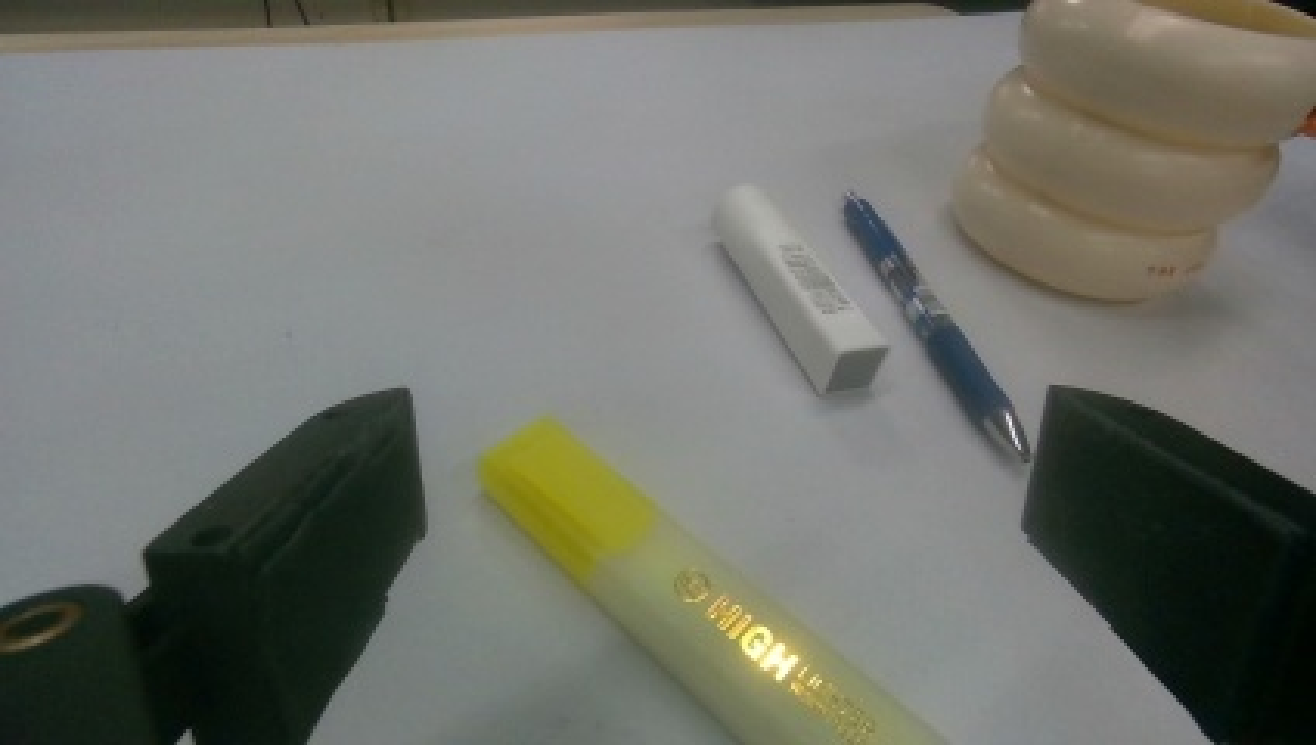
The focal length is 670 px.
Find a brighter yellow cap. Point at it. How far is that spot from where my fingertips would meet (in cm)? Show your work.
Where the fingertips would meet: pixel (719, 411), depth ≈ 11.2 cm
Brighter yellow cap: pixel (550, 482), depth ≈ 15.2 cm
Ahead = object depth - fingertip depth = 15.2 - 11.2 = 4.0 cm
Right of the fingertips ≈ -3.4 cm
Down from the fingertips ≈ 1.9 cm
Total distance = sqrt(ahead^2 + right^2 + down^2) = sqrt(4.0^2 + (-3.4)^2 + 1.9^2) = 5.6 cm
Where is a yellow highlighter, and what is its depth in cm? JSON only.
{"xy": [774, 684], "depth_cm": 12.3}
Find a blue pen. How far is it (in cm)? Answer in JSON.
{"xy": [960, 367], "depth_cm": 21.0}
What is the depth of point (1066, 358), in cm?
23.5
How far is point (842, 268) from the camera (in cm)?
26.0
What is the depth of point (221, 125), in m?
0.281
